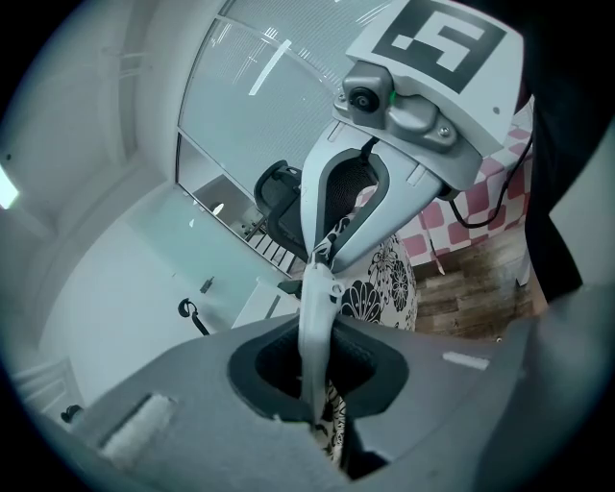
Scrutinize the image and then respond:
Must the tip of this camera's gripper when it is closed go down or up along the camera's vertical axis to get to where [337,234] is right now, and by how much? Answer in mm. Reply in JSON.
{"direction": "up", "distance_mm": 59}

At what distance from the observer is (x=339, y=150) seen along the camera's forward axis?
94mm

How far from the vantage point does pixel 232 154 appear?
1.049 meters

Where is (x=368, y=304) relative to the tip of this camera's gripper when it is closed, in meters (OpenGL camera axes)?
(0.046, -0.003, -0.012)

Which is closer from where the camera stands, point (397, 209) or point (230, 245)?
point (397, 209)

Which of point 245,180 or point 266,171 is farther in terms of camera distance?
point 245,180

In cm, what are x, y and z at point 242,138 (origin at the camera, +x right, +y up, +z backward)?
(-52.3, 81.4, -92.8)

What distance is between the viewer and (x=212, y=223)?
5.977 feet

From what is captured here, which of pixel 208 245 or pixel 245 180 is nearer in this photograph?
pixel 245 180

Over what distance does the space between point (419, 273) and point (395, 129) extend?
1175 millimetres

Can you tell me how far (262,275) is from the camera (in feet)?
6.823

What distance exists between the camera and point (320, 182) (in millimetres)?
105

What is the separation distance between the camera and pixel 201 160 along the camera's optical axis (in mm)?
2001

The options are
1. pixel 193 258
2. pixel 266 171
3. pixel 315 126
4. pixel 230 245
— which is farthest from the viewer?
pixel 230 245

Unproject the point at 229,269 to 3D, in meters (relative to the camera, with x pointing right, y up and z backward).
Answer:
(-1.081, -0.360, -1.782)

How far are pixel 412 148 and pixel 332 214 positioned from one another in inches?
2.84

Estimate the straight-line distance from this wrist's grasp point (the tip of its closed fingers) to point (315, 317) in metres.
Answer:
0.029

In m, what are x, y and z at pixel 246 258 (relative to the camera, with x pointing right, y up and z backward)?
(-0.919, -0.222, -2.000)

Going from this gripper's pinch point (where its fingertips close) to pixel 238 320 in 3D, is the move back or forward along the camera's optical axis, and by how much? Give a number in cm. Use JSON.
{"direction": "forward", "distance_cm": 40.1}

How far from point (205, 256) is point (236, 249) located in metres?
0.445

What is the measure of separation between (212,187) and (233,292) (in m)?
1.911

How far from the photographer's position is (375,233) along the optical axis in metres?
0.089

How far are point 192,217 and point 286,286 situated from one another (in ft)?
5.811

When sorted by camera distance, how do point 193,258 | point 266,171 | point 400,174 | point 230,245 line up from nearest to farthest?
point 400,174 → point 266,171 → point 193,258 → point 230,245

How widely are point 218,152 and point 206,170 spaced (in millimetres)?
1442

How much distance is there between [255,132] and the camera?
871mm

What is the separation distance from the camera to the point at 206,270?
62.22 inches
